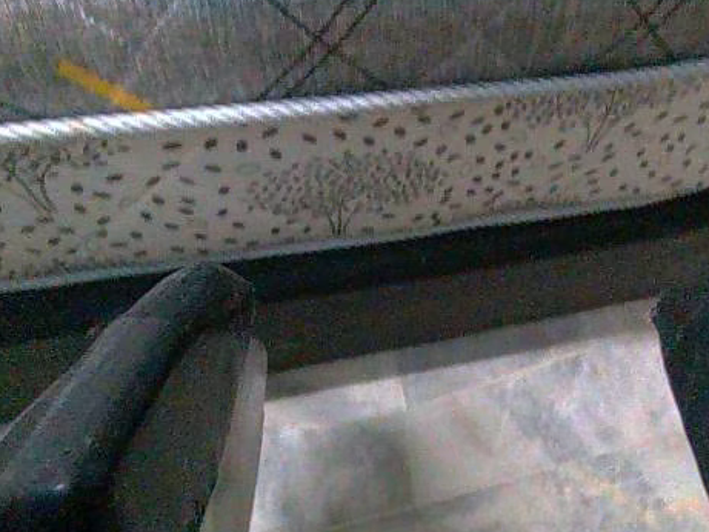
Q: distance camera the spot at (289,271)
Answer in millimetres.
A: approx. 423 millimetres
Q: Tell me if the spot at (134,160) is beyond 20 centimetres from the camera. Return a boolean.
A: true
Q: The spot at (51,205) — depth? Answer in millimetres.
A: approx. 316 millimetres
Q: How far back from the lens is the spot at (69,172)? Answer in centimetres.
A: approx. 29.5 centimetres
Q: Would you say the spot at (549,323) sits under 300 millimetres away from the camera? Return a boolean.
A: false
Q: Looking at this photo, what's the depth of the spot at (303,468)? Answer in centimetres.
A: approx. 57.0 centimetres
